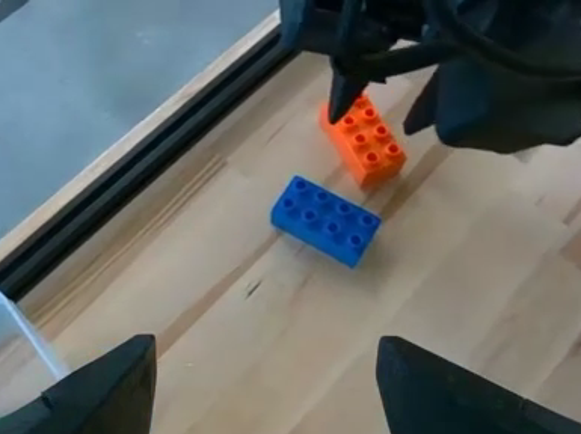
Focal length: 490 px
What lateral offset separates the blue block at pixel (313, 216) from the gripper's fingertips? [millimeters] 41 mm right to line up with the blue block at pixel (313, 216).
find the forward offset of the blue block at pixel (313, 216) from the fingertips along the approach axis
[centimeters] About 20.9 cm.
